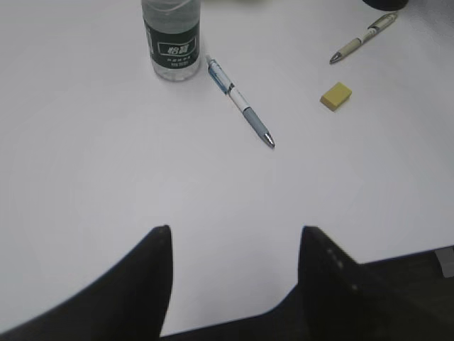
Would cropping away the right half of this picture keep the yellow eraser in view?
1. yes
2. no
2. no
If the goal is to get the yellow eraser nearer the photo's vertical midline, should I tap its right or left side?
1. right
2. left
1. right
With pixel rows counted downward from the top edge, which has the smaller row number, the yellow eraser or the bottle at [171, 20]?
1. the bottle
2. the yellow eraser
1. the bottle
